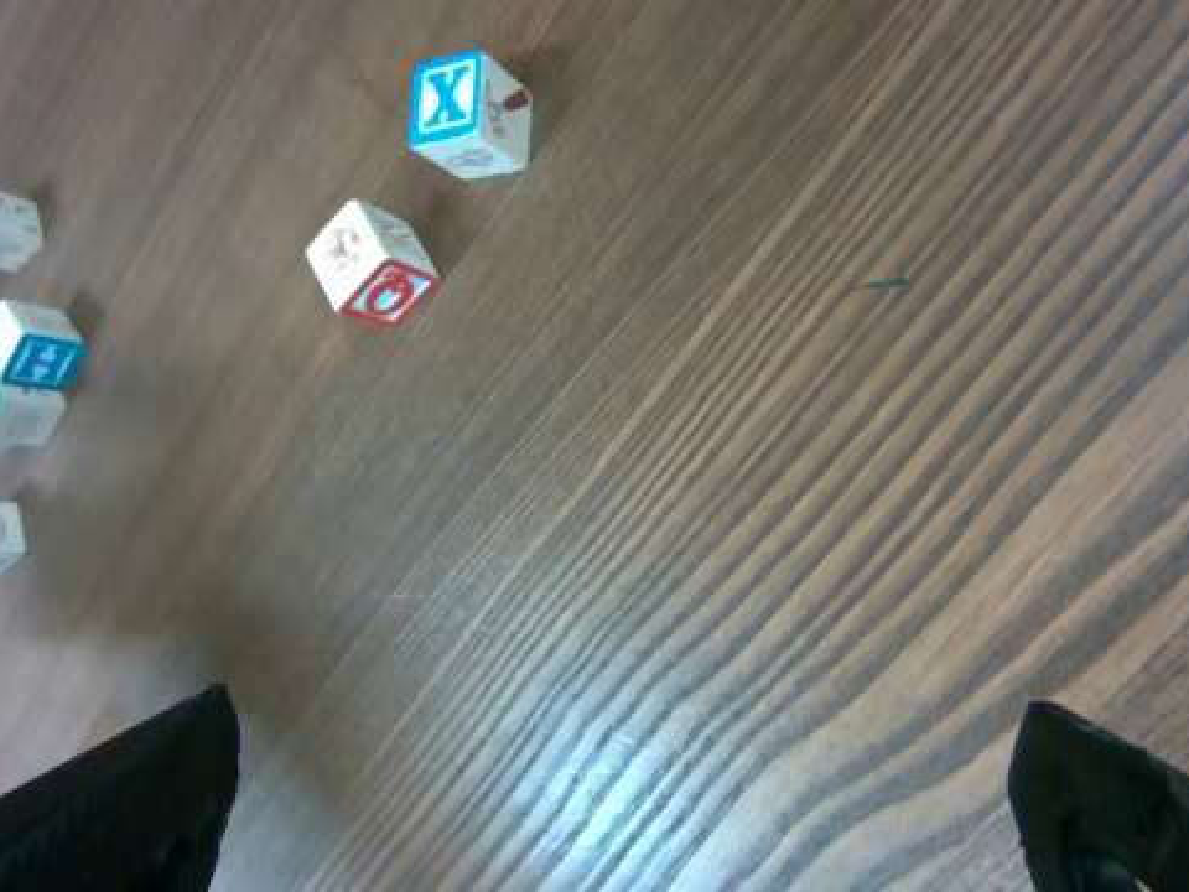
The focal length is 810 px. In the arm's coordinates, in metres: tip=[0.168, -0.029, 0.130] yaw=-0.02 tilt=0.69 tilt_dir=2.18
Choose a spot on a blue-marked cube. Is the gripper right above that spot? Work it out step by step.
Blue-marked cube: at (469, 97)
Where the gripper would land: (852, 624)
Offset right in the image ≈ -0.112 m
Offset up in the image ≈ 0.165 m
Image right, in the arm's axes = (cos(yaw), sin(yaw)) = (cos(-0.02), sin(-0.02)) = (1.000, -0.020)
Image up, in the arm's axes = (-sin(yaw), cos(yaw)) = (0.020, 1.000)
Move = offset right × image right + offset up × image up = -0.112 × (1.000, -0.020) + 0.165 × (0.020, 1.000) = (-0.109, 0.167) m
Target = tip + move = (0.168, -0.029) + (-0.109, 0.167) = (0.059, 0.138) m
Distance to move = √((-0.109)² + 0.167²) = 0.199 m
Lined up (within 0.02 m)? 0.199 ≥ 0.02, so no
